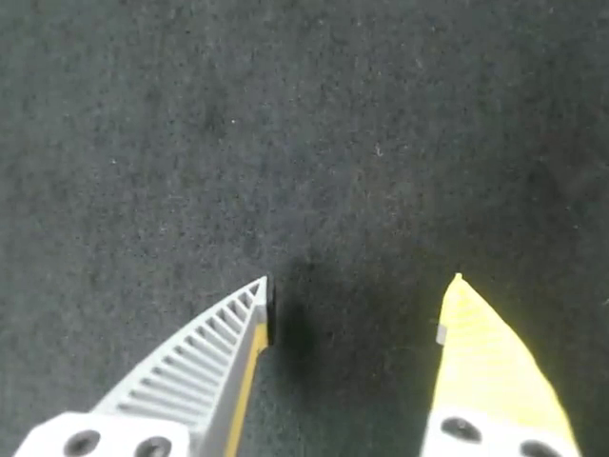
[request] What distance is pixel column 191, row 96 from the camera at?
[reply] About 13.8 cm from the camera.
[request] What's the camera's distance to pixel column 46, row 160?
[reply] 13.8 cm or so.
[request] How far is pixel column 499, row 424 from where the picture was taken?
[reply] Around 7.3 cm.
